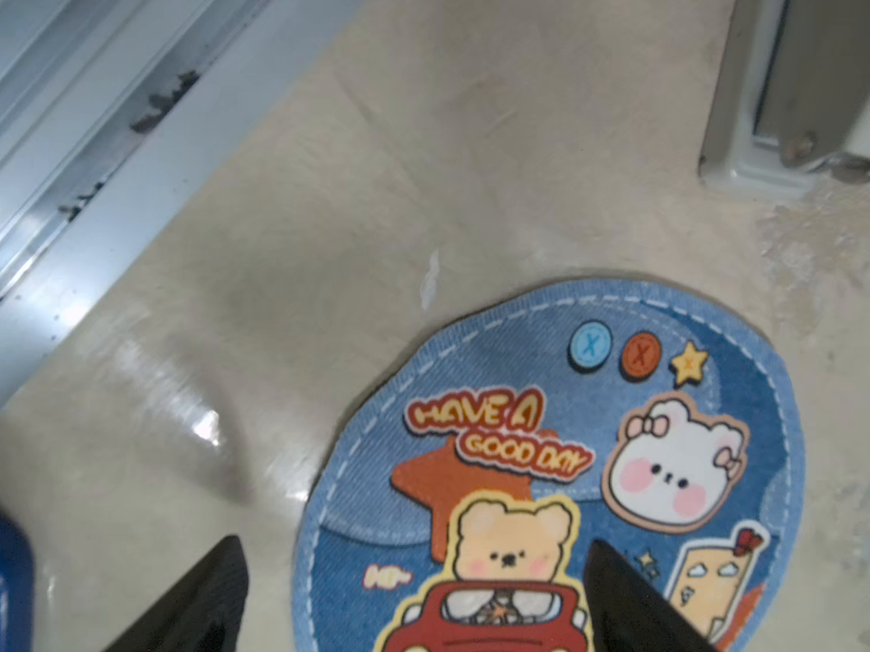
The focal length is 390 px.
> how far in front of the tool tip is the blue coaster located at <549, 478>, along the approach
2.8 cm
> lateral delta fingertips to the blue coaster located at <549, 478>
3.6 cm right
